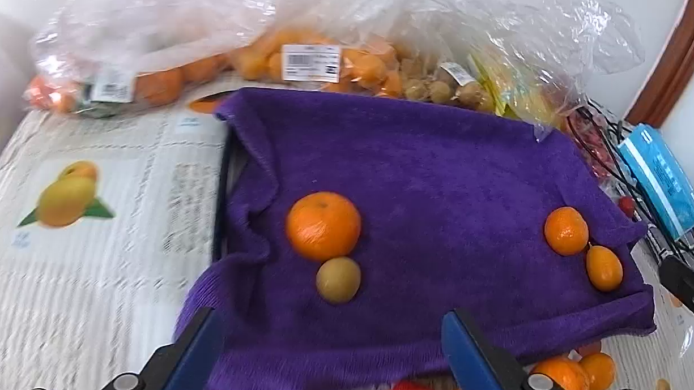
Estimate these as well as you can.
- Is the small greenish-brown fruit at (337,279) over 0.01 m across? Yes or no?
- yes
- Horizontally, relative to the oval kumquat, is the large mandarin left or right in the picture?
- left
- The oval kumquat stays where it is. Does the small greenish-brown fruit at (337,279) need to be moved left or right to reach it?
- right
